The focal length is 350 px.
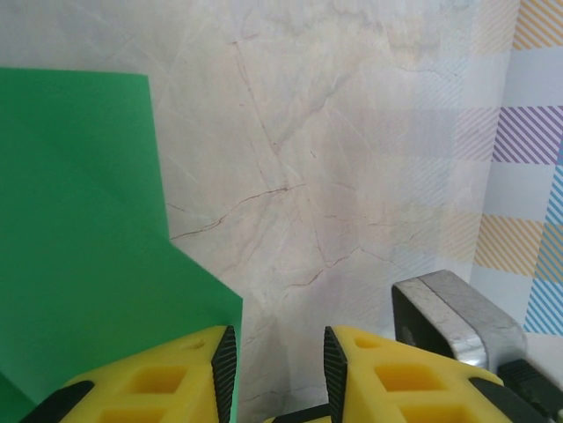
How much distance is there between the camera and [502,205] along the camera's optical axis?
56.0 centimetres

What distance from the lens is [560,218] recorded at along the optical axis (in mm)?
514

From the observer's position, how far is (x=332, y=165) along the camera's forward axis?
16.8 cm

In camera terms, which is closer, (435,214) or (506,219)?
(435,214)

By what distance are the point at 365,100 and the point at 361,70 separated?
0.015m

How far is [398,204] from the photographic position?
9.61 inches

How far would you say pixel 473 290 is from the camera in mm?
118

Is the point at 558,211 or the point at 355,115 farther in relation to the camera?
the point at 558,211

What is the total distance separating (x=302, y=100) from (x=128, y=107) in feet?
0.263

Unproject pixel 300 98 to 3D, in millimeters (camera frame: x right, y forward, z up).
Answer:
(10, 142, 47)

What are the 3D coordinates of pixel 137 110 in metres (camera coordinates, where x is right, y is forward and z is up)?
(-0.033, 0.082, 0.024)

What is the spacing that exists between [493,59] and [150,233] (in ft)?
1.564

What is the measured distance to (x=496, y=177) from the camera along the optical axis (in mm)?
566

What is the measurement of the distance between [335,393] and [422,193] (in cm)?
23.4

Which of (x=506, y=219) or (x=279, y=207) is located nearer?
(x=279, y=207)

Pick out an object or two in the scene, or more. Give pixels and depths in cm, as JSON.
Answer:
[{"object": "grey metal block", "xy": [449, 307], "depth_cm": 11.2}, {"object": "paper", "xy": [78, 239], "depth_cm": 7.4}]

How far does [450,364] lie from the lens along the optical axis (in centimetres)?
6.7

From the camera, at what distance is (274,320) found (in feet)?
0.502
